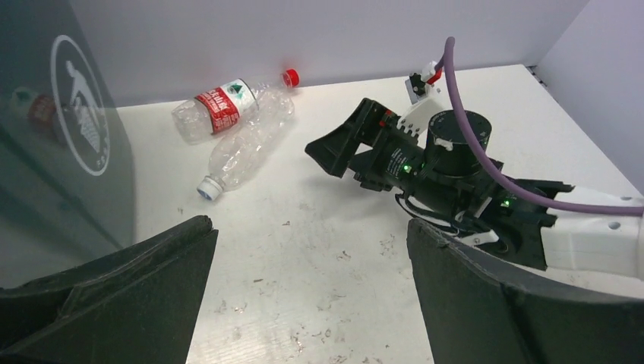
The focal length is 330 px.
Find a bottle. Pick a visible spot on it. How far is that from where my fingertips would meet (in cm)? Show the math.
Where the fingertips would meet: pixel (308, 223), depth ≈ 14.9 cm
Bottle: pixel (220, 108), depth ≈ 52.2 cm
Forward = object depth - fingertip depth = 52.2 - 14.9 = 37.3 cm
Right of the fingertips ≈ -15.3 cm
Down from the fingertips ≈ -14.1 cm
Total distance = √(forward² + right² + down²) = √(37.3² + (-15.3)² + (-14.1)²) = 42.7 cm
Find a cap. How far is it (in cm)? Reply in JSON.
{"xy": [209, 189], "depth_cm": 46.4}
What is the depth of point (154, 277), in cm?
9.7
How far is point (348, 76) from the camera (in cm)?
66.3
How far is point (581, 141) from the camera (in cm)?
66.1
